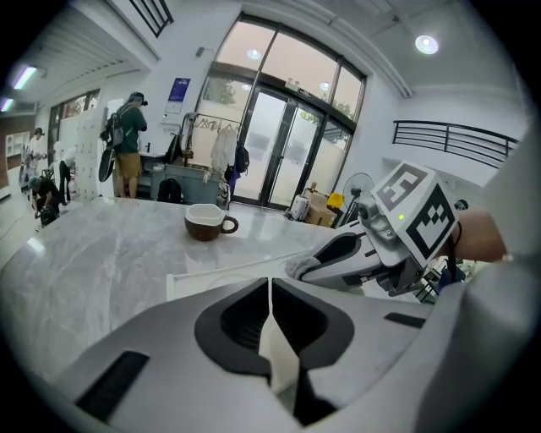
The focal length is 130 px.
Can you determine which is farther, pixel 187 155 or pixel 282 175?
pixel 282 175

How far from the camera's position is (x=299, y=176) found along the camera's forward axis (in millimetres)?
2873

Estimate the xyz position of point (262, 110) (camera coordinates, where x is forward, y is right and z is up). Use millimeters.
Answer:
(2077, -146, 2099)

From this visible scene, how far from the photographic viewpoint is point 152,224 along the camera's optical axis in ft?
0.904

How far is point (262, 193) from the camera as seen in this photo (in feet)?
9.288

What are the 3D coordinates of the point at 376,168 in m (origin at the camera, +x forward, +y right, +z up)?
(2.220, 2.321, 1.065)

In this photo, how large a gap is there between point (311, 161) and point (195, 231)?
9.868 feet

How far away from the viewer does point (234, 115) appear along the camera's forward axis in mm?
2007

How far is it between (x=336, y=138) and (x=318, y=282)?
359.4 cm

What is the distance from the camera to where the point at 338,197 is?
288.8 cm

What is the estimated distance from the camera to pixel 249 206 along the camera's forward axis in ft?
9.252

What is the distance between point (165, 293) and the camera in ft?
0.490

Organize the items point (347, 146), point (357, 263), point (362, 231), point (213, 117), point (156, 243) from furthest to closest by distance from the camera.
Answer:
point (347, 146), point (213, 117), point (156, 243), point (362, 231), point (357, 263)

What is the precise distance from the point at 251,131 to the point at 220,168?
98.2 centimetres

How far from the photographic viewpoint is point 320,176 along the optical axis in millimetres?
2984

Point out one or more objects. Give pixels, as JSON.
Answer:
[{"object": "box", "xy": [276, 356]}]

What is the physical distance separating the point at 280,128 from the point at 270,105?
50.9cm
